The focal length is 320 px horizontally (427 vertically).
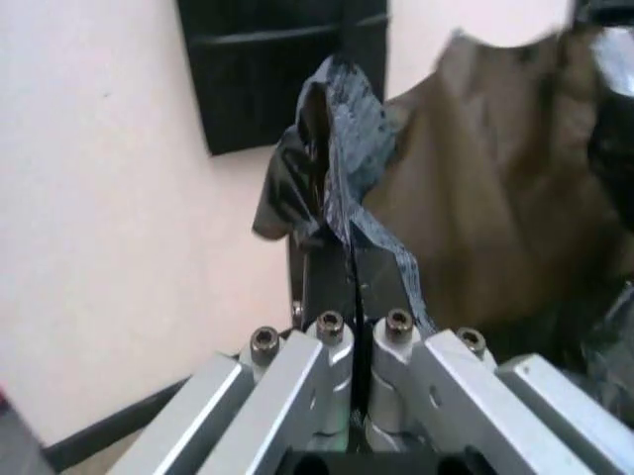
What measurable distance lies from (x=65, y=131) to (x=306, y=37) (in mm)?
336

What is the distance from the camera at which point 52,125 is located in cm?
40.8

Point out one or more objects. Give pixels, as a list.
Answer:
- film (342, 163)

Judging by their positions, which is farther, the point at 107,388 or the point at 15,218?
the point at 107,388

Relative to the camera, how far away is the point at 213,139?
47.8 cm

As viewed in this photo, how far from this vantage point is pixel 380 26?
49.0 cm

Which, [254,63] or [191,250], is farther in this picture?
[191,250]

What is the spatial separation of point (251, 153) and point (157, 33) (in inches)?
7.15

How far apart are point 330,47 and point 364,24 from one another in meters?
0.06

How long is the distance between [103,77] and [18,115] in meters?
0.10

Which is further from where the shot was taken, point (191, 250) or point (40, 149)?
point (191, 250)

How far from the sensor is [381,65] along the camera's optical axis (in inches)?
20.40

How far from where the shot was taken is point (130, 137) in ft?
1.48

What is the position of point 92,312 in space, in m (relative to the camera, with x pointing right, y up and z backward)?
(-0.370, -0.090, -0.528)

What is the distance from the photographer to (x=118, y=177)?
1.524 feet

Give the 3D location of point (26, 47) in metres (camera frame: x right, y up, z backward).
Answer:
(-0.336, 0.168, -0.369)

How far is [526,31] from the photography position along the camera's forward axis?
660 millimetres

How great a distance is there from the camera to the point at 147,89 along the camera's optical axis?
435mm
